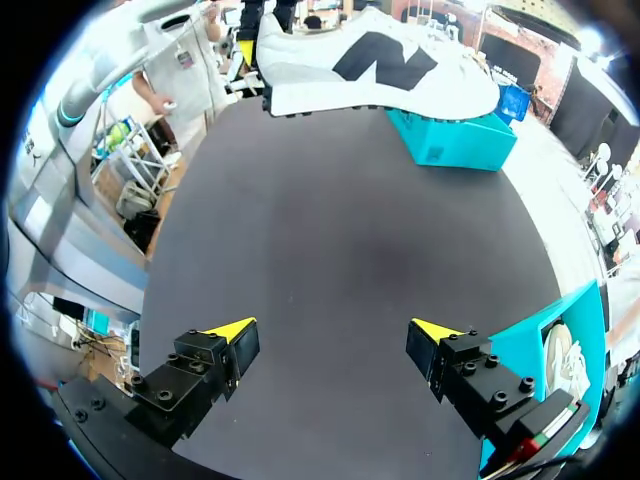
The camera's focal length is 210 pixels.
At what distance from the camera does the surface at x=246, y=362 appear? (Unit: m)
0.091 m.
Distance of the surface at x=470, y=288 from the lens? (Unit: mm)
313 mm.
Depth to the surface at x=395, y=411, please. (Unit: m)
0.228 m.
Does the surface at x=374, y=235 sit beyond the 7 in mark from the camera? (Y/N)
Y.
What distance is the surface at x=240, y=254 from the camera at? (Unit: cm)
35.5 cm.
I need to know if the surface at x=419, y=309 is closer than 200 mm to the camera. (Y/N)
N.
